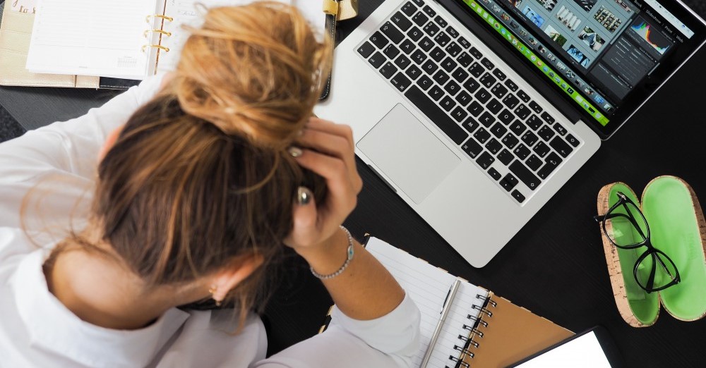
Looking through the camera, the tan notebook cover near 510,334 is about 71 cm away.
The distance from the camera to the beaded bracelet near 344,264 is 63 cm.
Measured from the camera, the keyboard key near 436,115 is 75 cm away.
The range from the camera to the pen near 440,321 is 70 cm.
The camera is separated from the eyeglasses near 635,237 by 74 cm.
